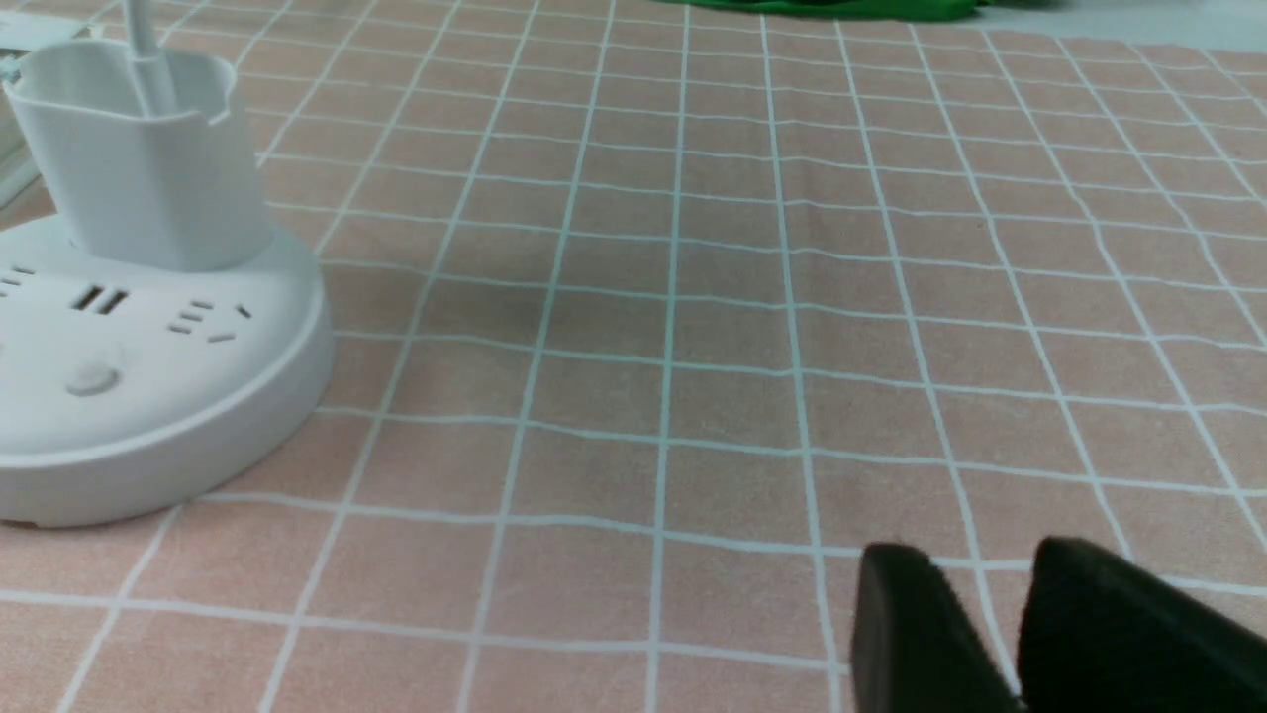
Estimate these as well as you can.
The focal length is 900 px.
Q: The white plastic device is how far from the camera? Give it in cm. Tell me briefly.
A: 27.0 centimetres from the camera.
